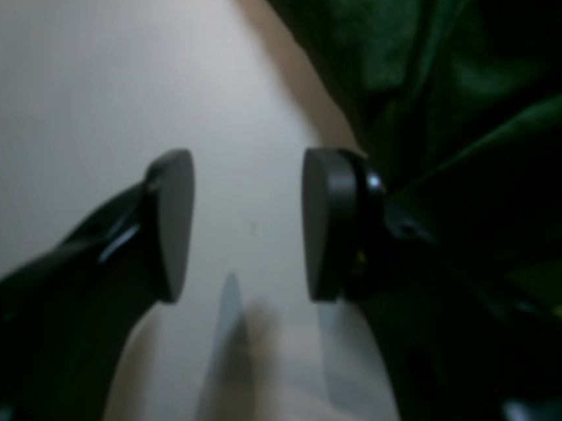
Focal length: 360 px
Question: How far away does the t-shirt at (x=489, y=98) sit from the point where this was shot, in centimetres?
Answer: 13.2 centimetres

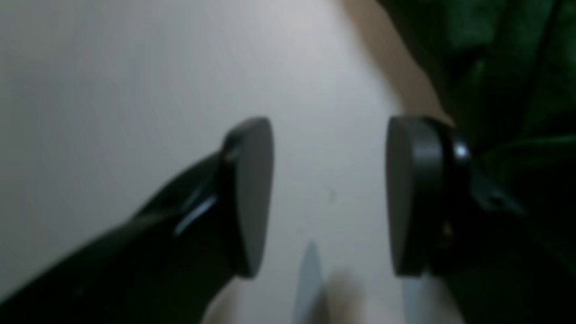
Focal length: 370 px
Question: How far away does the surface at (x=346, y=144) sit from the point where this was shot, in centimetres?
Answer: 13.6 centimetres

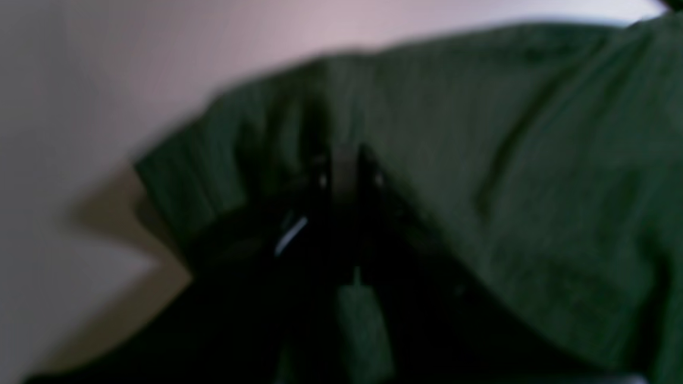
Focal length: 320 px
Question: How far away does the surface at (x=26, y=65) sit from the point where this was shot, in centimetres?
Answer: 12.3 centimetres

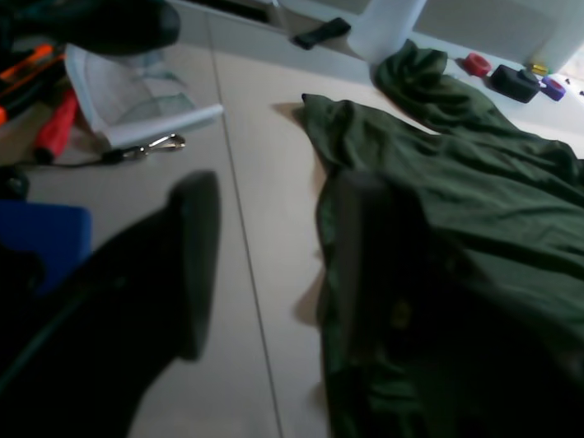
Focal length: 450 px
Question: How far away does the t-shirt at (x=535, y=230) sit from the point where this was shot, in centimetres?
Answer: 51.6 centimetres

